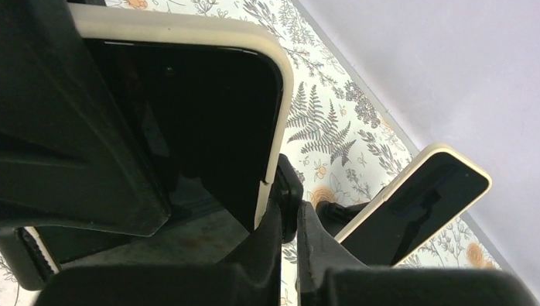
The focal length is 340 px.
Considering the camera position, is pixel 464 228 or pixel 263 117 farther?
pixel 464 228

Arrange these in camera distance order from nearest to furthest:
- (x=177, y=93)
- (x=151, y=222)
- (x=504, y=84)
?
(x=177, y=93) → (x=151, y=222) → (x=504, y=84)

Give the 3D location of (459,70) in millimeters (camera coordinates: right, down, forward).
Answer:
(248, -108, 422)

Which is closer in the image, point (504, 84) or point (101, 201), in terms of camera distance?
point (101, 201)

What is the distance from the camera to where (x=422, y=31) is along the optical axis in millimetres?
427

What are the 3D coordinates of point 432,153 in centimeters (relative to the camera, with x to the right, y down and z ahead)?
(13.2, 0.0, 26.3)

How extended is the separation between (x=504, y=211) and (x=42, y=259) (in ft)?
1.95

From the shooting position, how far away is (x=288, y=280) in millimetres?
104

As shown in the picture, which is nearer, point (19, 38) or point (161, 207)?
point (19, 38)

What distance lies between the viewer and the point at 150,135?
95 millimetres

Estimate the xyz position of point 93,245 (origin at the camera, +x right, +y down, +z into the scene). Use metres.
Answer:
(-0.064, 0.034, 0.125)

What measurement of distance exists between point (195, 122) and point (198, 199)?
3.6cm

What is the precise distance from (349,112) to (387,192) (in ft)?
0.70

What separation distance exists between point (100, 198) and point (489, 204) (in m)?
0.59

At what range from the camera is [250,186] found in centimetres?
11.2

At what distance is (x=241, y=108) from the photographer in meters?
0.09

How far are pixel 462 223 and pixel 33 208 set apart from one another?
572mm

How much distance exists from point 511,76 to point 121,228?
0.45m

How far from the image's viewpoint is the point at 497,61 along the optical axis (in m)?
0.39

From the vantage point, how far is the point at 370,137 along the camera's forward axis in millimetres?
485

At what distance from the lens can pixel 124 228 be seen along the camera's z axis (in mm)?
105

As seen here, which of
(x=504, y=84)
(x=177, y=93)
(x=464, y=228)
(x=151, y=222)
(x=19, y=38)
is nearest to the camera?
(x=19, y=38)

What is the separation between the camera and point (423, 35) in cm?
43.0
